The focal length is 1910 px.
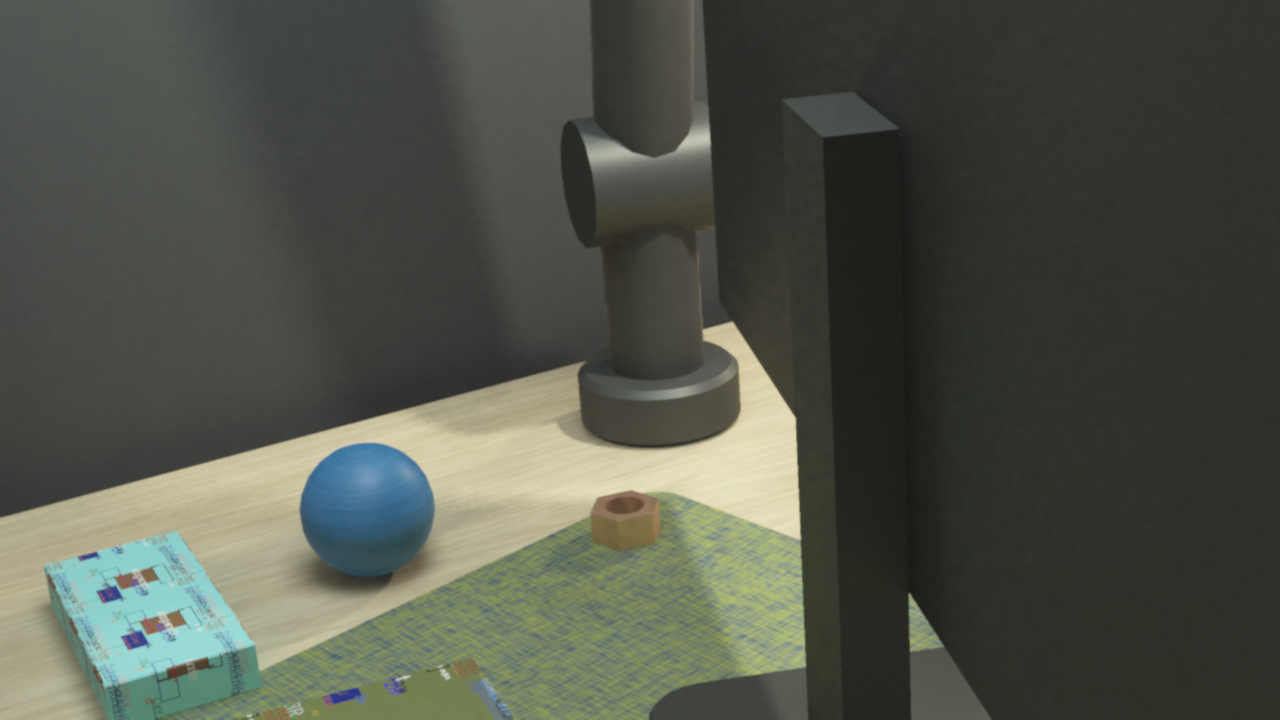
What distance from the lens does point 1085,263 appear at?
18.30 inches

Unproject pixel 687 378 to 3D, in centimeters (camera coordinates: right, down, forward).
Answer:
(2.7, 1.0, 108.3)

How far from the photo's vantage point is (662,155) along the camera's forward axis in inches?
40.76

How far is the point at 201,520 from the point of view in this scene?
3.388ft

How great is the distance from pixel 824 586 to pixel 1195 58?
1.071 ft

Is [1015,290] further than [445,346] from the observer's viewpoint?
No

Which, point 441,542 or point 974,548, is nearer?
point 974,548

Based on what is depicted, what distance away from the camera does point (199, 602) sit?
89.2 centimetres

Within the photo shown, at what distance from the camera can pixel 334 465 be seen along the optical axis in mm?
932

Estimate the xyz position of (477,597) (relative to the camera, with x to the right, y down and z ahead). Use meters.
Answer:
(-0.079, 0.115, 0.927)

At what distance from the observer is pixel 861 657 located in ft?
2.20

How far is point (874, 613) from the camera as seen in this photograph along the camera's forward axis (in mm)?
664

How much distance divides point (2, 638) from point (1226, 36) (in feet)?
2.36

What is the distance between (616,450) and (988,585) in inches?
20.50

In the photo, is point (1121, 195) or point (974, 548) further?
point (974, 548)

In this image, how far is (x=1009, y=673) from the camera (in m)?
0.57

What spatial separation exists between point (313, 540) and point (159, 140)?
0.907 ft
